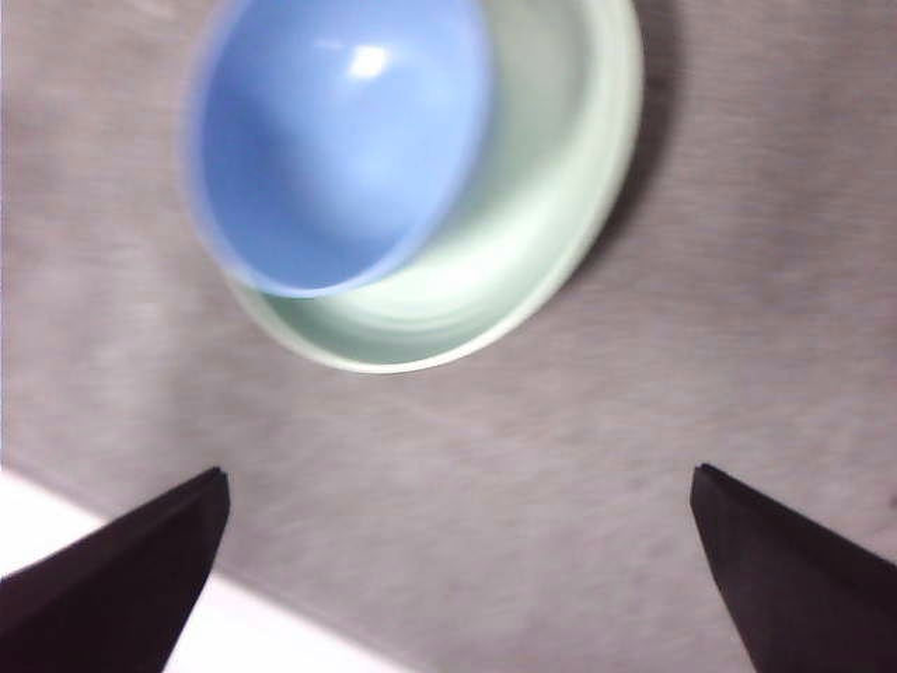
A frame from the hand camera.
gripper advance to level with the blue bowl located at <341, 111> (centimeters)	21
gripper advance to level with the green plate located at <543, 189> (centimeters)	16
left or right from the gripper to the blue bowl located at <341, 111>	left
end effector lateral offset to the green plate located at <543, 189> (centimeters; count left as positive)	-3
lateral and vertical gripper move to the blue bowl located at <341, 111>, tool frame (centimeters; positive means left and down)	6, -6
